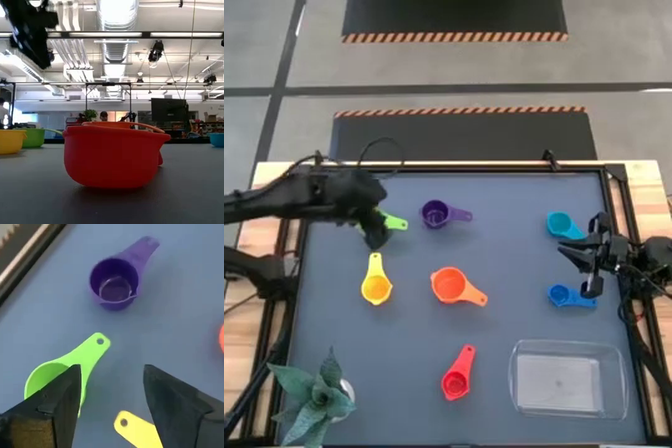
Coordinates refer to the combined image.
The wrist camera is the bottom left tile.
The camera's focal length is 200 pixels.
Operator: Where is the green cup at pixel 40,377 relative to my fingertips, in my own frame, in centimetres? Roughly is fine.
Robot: 9 to the left, 10 down, 16 forward
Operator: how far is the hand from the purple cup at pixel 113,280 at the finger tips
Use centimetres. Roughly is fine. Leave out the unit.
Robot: 26
